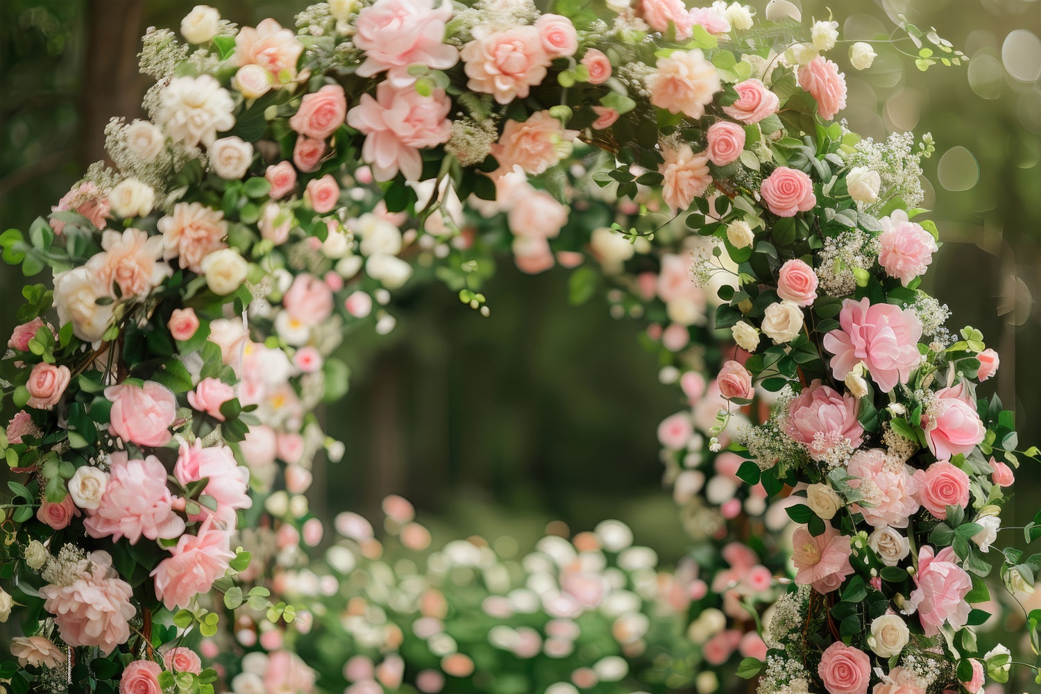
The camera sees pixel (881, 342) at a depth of 121 centimetres.
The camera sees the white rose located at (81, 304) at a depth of 124 centimetres.
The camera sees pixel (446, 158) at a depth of 124 centimetres.
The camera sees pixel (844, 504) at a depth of 121 centimetres.
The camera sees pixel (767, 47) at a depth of 130 centimetres.
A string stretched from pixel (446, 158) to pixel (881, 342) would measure 52 centimetres.
